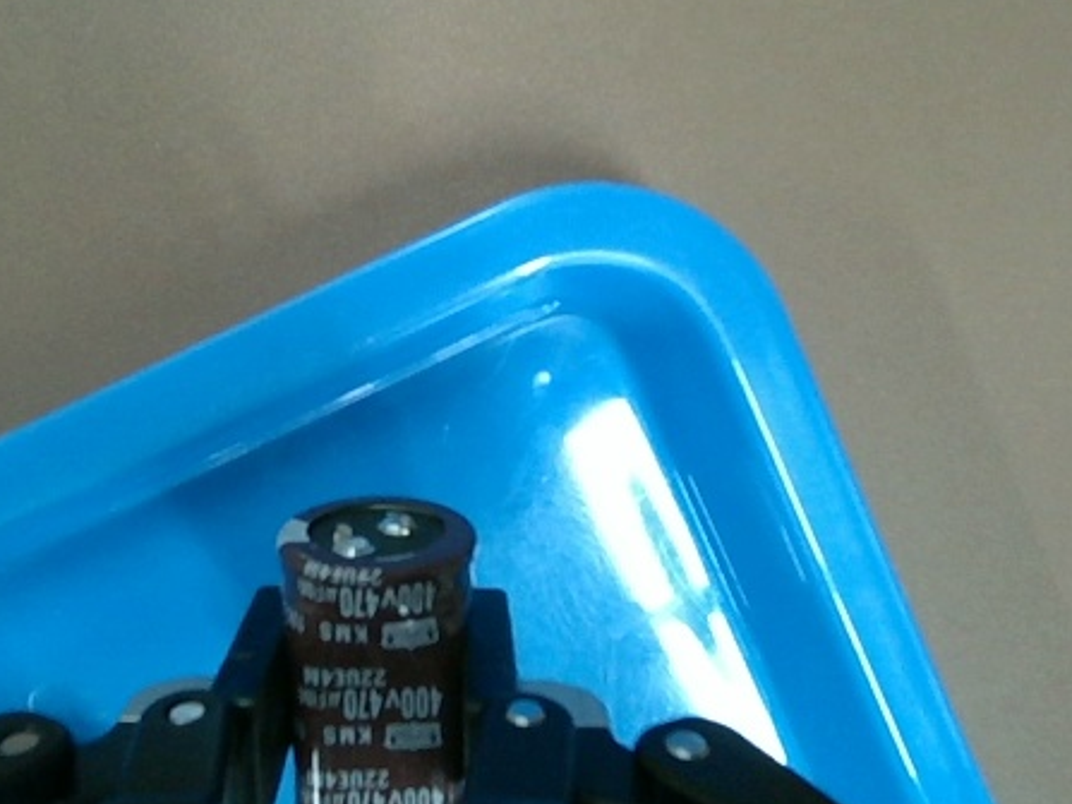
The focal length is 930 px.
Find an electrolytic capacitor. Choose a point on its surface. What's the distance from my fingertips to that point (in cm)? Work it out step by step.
Where the fingertips would meet: at (378, 676), depth ≈ 16.4 cm
Electrolytic capacitor: at (377, 567), depth ≈ 12.6 cm
Forward = object depth − fingertip depth = 12.6 − 16.4 = -3.8 cm
Right of the fingertips ≈ 0.2 cm
Down from the fingertips ≈ -2.9 cm
Straight-line distance = √(forward² + right² + down²) = √((-3.8)² + 0.2² + (-2.9)²) = 4.8 cm
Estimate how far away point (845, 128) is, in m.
0.184
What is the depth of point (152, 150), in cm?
17.9
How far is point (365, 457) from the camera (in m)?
0.182
